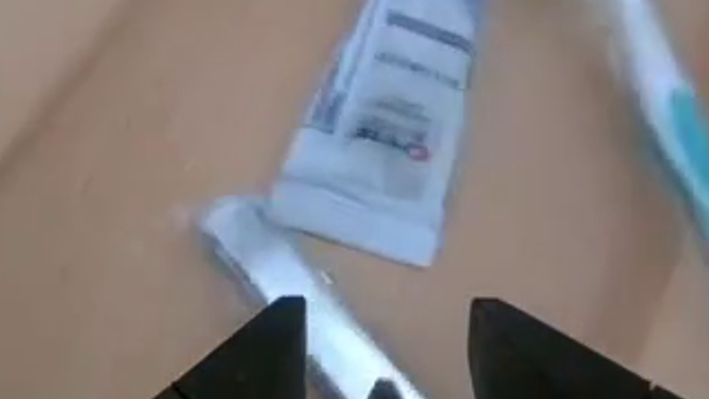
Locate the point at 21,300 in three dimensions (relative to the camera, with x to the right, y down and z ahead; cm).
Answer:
(-6.3, 1.9, 13.3)

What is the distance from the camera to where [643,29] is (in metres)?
0.164

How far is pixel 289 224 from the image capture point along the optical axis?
148 mm

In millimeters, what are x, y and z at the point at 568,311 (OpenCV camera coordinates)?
(47, 25, 159)

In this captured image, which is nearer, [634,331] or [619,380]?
[619,380]

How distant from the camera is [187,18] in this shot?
0.507ft

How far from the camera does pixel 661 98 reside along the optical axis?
0.164 meters

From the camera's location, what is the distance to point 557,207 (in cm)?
16.5

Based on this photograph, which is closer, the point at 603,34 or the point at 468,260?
the point at 468,260

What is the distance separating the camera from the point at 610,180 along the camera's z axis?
0.556 ft

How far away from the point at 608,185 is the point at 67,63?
0.403ft

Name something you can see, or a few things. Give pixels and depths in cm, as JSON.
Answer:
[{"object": "silvery foil sachet", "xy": [333, 369], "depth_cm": 13.8}]

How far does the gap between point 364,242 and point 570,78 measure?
0.218 feet

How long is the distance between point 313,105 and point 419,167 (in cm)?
2.7

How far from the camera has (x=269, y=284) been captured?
14.1cm

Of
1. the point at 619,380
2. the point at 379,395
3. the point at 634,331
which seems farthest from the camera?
the point at 634,331

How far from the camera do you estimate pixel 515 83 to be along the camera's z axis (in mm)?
170
